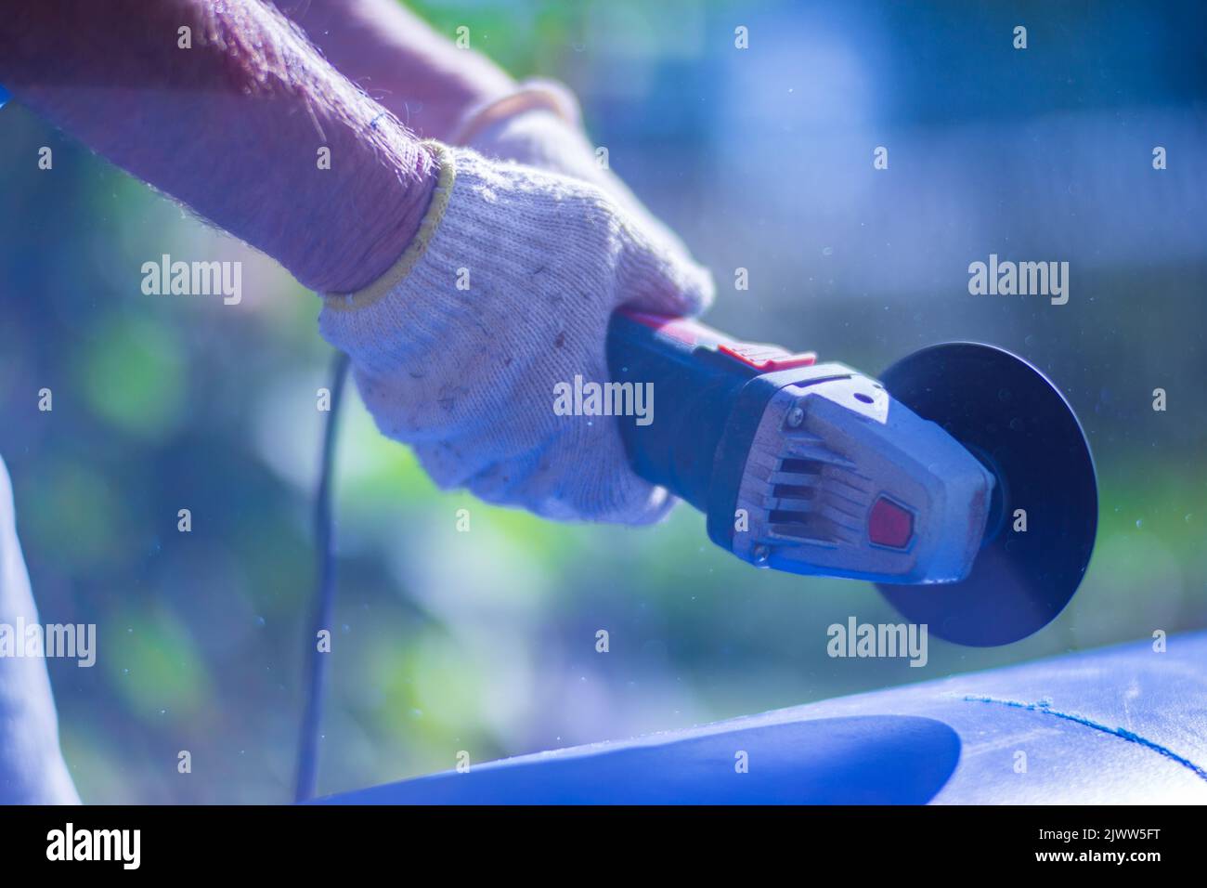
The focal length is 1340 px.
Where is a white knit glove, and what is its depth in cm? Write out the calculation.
Position in the image: (511, 336)
Endpoints: (499, 165), (525, 506)
Size in pixels = √((525 - 499)² + (506 - 165)²) = 342 px
Physical size ≈ 14.5 cm
Depth = focal length × physical size / size in pixels = 1340 × 14.5 / 342 = 56.8 cm
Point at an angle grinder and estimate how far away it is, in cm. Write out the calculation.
Position in the image: (872, 469)
Endpoints: (611, 371), (1093, 541)
Size in pixels = √((1093 - 611)² + (541 - 371)²) = 511 px
Physical size ≈ 19.9 cm
Depth = focal length × physical size / size in pixels = 1340 × 19.9 / 511 = 52.2 cm
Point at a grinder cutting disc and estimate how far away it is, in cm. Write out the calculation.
Position in the image: (1025, 482)
Endpoints: (989, 346), (1018, 639)
Size in pixels = √((1018 - 989)² + (639 - 346)²) = 294 px
Physical size ≈ 11.6 cm
Depth = focal length × physical size / size in pixels = 1340 × 11.6 / 294 = 52.9 cm
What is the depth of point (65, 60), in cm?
46.7
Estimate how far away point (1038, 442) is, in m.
0.52
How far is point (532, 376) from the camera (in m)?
0.57
